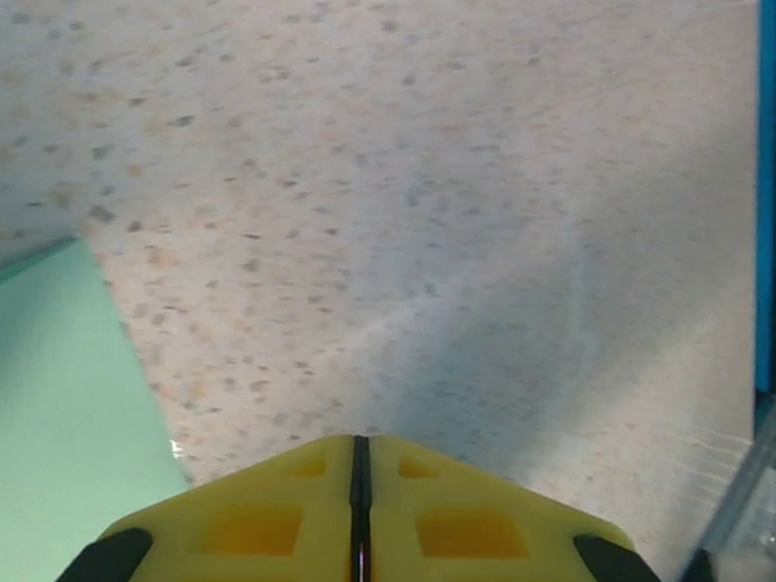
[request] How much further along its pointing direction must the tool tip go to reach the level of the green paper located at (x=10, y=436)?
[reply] 0.020 meters
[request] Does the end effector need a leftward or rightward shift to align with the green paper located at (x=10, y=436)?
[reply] left
